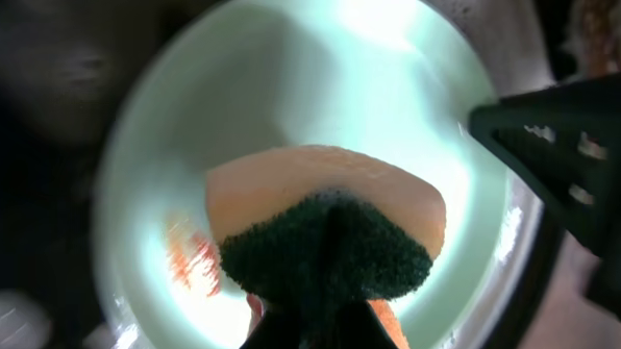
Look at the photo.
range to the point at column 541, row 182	13.7 cm.
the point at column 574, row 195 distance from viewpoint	13.1 cm.
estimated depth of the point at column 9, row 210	10.9 cm.
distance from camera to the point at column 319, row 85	14.3 cm.
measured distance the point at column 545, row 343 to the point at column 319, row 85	26.0 cm.
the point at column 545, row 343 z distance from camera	24.7 cm.
